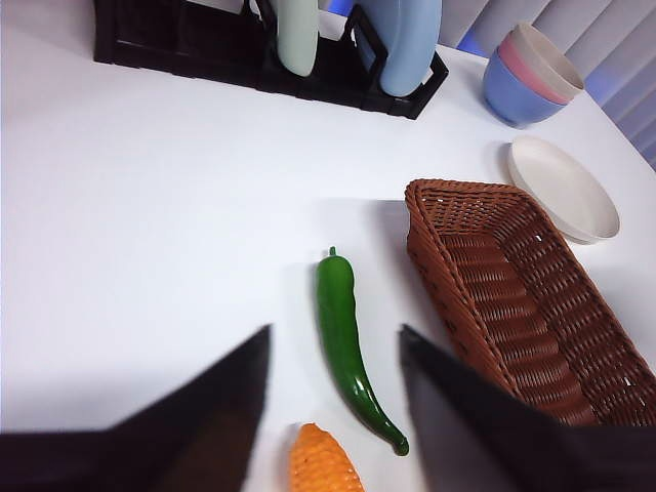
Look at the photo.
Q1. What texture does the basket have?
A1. The basket has a woven, wicker-like texture.

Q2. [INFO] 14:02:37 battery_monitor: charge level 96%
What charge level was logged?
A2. 96%

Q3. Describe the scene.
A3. A white table holds a long green pepper-like item, a bumpy orange item and a brown basket. Behind them are a black rack holding pastel-colored dishes, a stack of bowls and a shallow off-white dish. Dark, blurry gripper fingers reach in from the bottom of the view.

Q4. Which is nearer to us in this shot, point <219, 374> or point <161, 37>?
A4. Point <219, 374>.

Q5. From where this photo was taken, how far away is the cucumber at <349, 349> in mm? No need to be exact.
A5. 349 mm.

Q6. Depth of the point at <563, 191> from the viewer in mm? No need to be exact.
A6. 718 mm.

